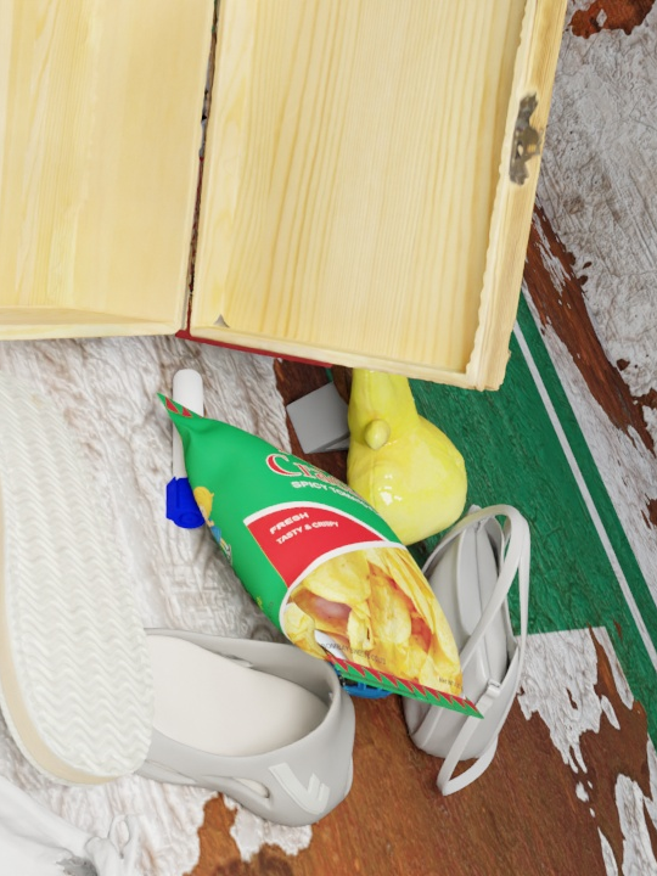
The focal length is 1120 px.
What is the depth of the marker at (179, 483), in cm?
82.5
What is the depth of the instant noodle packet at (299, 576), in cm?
77.4
